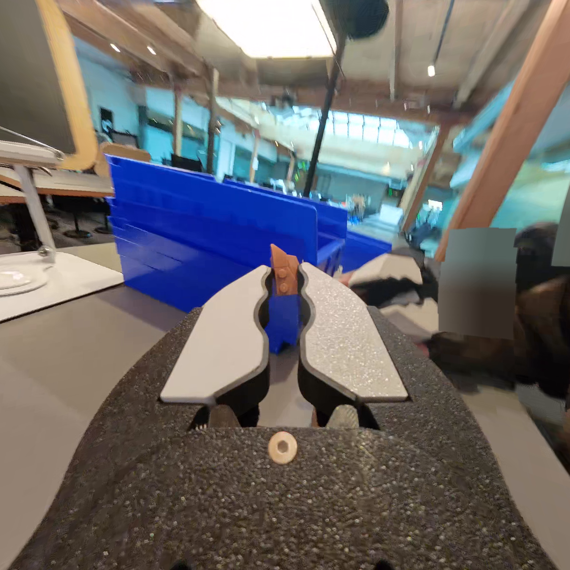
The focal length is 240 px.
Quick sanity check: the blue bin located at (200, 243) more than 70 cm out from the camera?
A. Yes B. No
B. No
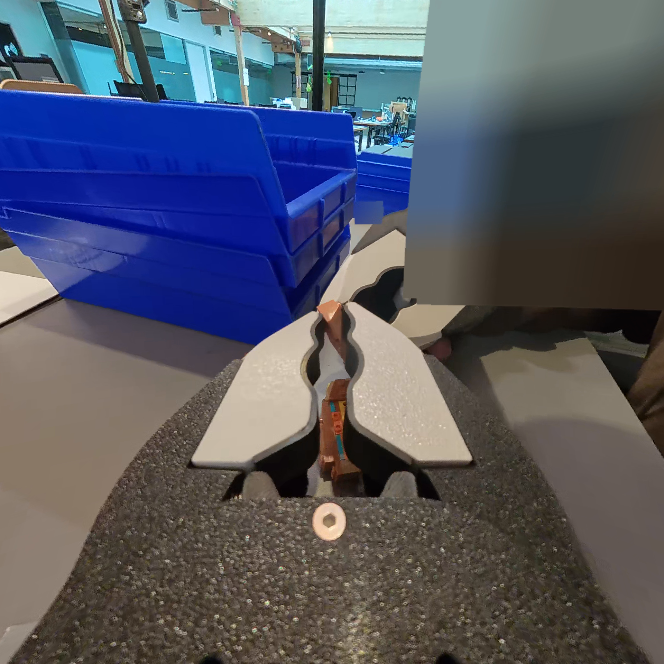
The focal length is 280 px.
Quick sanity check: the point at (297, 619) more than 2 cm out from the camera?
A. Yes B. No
A. Yes
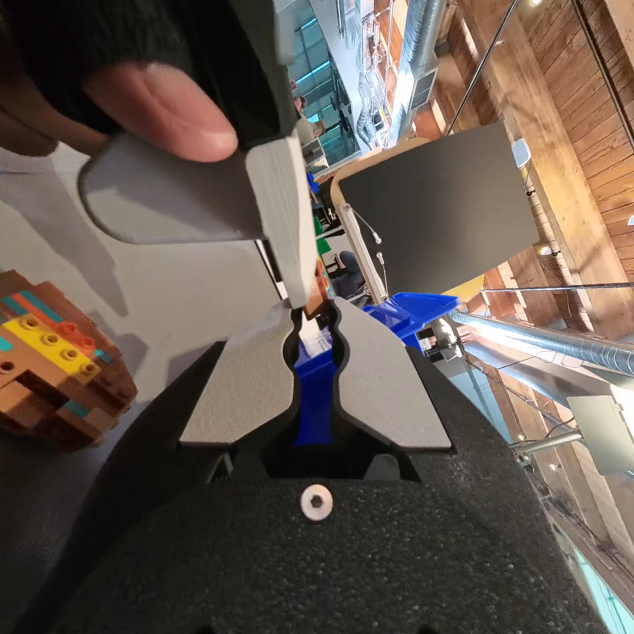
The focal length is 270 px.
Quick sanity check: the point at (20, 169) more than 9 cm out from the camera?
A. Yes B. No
A. Yes
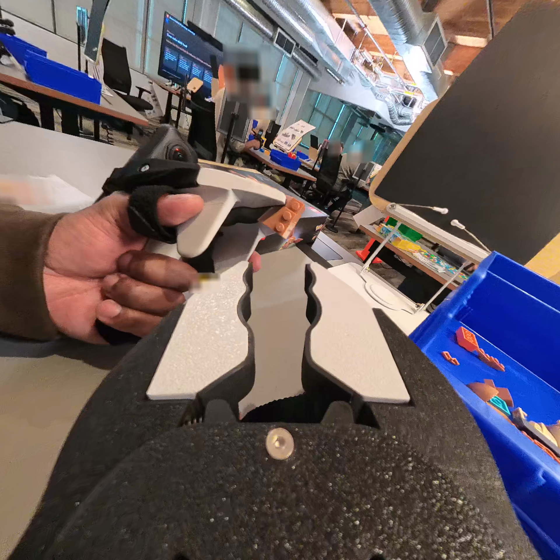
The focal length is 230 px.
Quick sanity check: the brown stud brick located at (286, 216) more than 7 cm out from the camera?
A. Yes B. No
A. Yes
